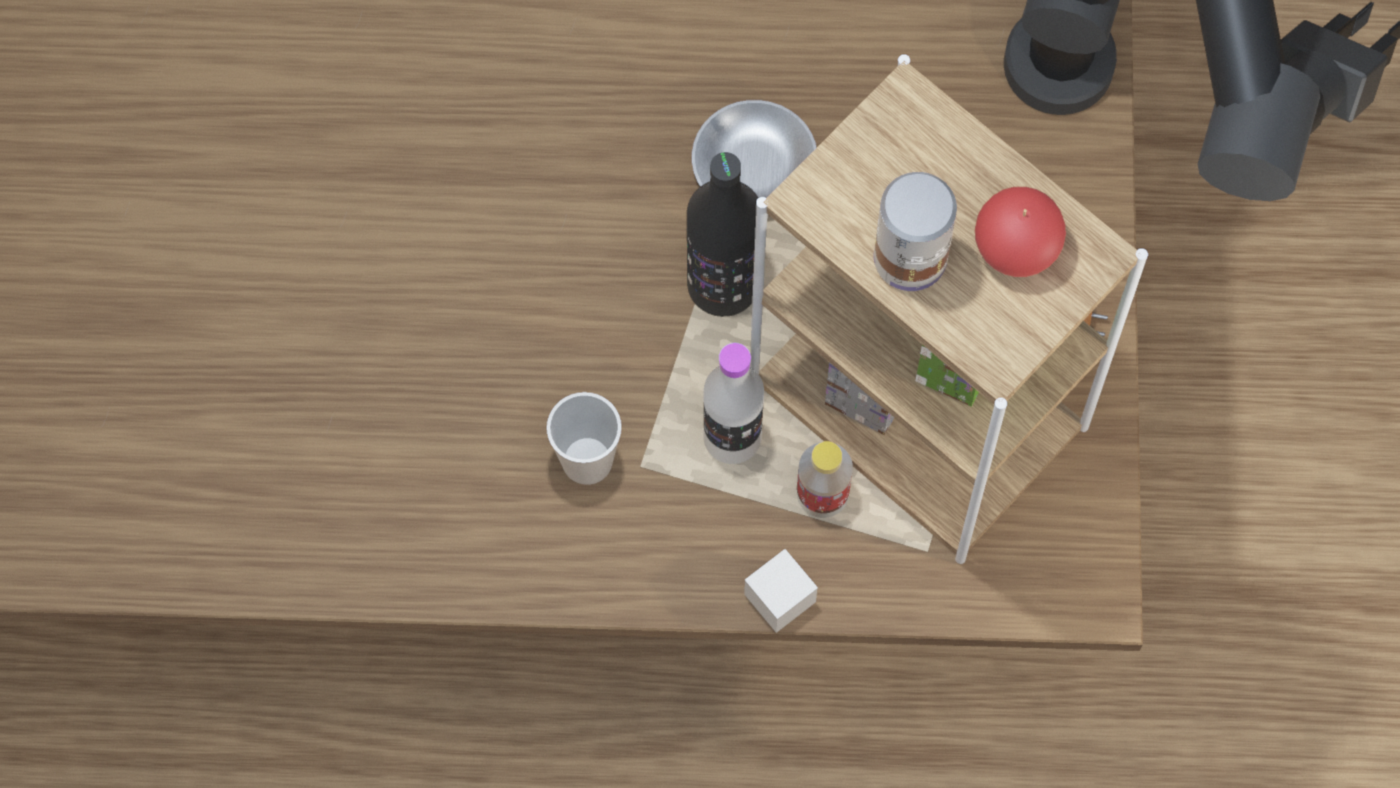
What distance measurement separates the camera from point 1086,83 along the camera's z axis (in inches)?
135.72

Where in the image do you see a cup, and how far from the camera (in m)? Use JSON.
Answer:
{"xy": [584, 436], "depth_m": 3.339}

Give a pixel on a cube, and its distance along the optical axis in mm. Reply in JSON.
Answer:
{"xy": [780, 590], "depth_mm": 3239}

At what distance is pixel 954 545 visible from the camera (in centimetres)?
329.0

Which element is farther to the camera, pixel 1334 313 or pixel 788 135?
pixel 1334 313

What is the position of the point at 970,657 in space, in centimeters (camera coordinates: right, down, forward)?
(32.5, 31.7, 390.8)

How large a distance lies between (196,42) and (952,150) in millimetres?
964

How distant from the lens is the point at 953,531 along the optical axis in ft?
10.811

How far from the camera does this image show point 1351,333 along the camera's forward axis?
405.0cm

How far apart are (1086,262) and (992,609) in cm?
50.8

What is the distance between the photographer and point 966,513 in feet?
10.833

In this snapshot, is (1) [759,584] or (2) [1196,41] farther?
(2) [1196,41]

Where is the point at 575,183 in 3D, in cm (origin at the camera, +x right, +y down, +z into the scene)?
(-13.2, -22.3, 344.6)

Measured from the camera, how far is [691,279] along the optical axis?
3346 millimetres

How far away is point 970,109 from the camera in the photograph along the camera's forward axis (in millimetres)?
3475

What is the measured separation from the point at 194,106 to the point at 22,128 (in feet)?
0.604

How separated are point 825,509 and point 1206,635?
0.811m

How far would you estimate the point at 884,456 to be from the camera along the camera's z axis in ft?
10.901

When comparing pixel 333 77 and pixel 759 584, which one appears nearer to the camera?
pixel 759 584
